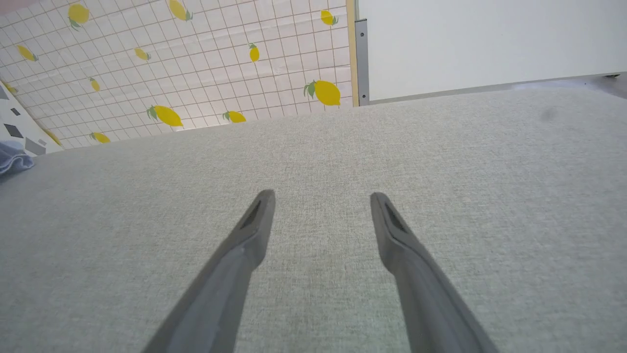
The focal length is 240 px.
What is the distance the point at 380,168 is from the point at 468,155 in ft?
0.242

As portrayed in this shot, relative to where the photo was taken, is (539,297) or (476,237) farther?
(476,237)

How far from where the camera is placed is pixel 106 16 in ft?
2.206

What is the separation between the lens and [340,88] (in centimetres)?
77.7

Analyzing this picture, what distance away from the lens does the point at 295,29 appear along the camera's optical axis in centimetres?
68.0

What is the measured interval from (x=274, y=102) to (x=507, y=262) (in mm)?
790

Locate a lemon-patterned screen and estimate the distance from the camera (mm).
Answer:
(196,73), 771 mm

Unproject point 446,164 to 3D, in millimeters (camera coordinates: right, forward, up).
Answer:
(104, 190, 8)

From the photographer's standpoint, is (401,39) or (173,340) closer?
(173,340)

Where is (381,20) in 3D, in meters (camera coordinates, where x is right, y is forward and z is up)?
(0.228, 0.801, 0.516)

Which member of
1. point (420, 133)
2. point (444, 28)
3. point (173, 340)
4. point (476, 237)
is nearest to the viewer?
point (173, 340)

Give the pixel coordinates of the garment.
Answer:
[12,158]

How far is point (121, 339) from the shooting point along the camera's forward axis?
4.62 inches

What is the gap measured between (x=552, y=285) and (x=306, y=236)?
5.10 inches

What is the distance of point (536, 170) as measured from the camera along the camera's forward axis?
17.7 centimetres

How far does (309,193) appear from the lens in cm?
18.2

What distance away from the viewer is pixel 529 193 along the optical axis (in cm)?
16.1

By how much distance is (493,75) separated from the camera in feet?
2.921

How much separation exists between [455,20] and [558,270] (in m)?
0.938
